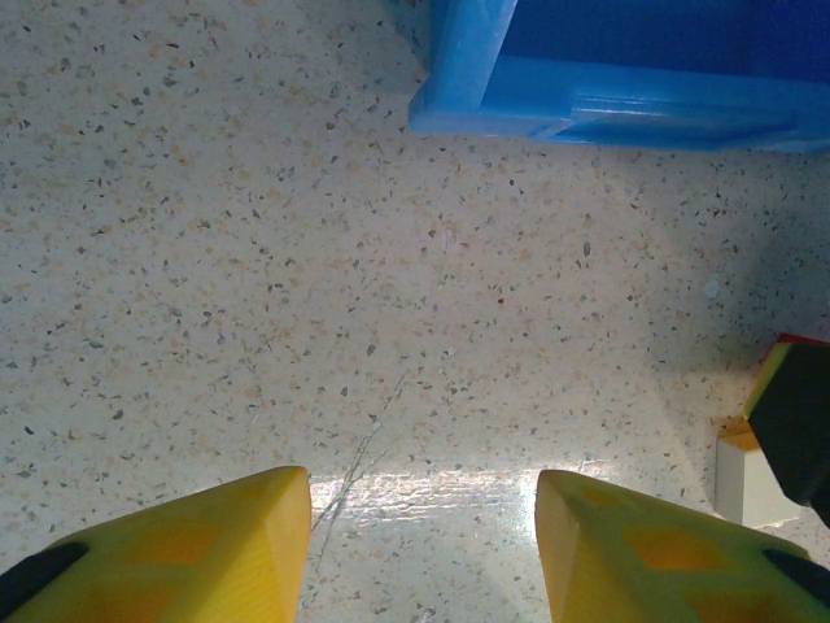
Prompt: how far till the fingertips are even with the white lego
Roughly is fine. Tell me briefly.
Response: That'd be 10 cm.

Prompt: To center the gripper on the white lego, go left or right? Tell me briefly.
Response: I'm going with right.

